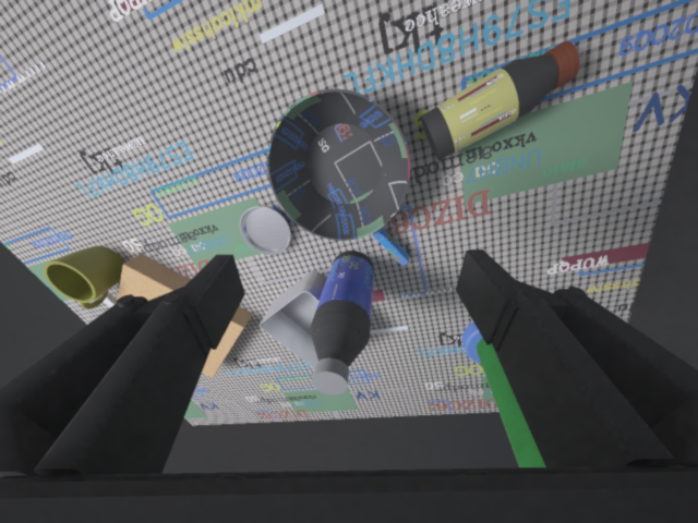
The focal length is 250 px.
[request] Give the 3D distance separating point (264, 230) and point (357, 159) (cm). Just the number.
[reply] 15.6
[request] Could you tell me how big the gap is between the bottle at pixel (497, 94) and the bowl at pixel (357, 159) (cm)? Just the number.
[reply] 2.3
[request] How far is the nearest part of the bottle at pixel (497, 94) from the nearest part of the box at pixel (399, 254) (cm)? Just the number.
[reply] 9.7
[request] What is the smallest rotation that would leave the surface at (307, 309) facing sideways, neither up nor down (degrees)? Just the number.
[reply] 90
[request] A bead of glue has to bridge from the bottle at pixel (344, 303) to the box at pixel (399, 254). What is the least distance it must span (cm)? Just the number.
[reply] 3.3
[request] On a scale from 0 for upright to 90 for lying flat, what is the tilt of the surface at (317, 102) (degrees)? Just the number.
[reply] 22
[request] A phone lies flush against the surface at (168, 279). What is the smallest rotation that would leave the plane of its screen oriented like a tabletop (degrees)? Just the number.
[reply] 90
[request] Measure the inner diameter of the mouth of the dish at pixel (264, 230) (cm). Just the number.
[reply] 6.7
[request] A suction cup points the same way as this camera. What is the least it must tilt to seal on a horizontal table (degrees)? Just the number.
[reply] 31
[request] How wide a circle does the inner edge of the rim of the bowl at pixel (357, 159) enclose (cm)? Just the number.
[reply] 13.5
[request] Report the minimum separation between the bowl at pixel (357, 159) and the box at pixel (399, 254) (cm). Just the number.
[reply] 2.1
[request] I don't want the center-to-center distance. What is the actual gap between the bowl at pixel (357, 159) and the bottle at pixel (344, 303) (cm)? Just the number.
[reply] 4.0
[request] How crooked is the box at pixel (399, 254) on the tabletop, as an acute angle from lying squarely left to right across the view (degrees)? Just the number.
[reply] 45
